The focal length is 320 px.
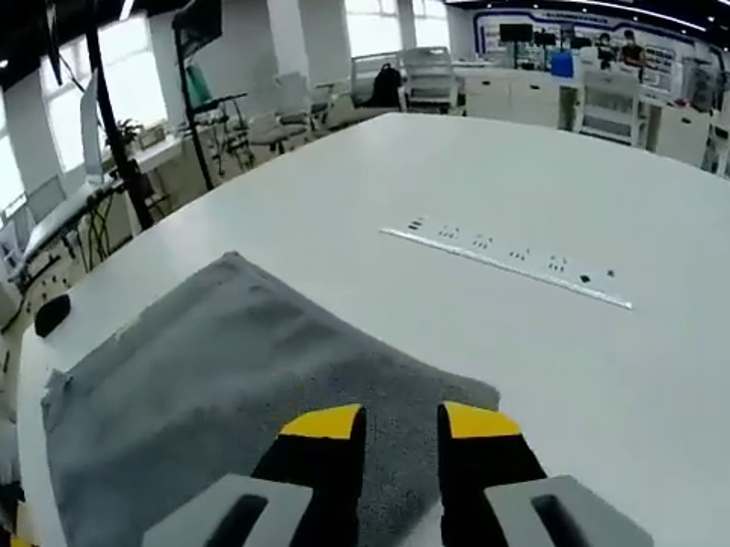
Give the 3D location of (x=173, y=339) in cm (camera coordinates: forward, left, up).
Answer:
(28.2, 19.9, -6.9)

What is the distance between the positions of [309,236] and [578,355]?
12.58 inches

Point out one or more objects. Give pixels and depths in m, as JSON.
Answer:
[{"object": "towel", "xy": [224, 378], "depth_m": 0.237}, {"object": "socket strip", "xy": [511, 259], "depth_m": 0.294}]

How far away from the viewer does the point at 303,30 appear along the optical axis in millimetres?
3145

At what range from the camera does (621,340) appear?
0.190 meters

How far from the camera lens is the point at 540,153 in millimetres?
518

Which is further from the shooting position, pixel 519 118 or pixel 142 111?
pixel 142 111

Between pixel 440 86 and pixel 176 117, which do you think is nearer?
pixel 440 86

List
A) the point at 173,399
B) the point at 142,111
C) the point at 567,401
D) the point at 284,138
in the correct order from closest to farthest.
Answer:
the point at 567,401
the point at 173,399
the point at 284,138
the point at 142,111

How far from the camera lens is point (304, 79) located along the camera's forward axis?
2.846 meters

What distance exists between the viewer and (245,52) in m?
3.611

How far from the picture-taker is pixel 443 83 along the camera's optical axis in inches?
90.25

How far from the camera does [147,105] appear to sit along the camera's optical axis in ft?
10.156

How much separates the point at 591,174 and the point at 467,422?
1.747 feet

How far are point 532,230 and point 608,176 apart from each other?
0.272m

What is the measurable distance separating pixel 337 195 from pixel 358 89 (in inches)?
101.45

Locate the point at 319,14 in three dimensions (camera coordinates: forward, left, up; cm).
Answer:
(317.6, 69.0, 341.7)

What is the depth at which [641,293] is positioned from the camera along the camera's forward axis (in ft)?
0.716
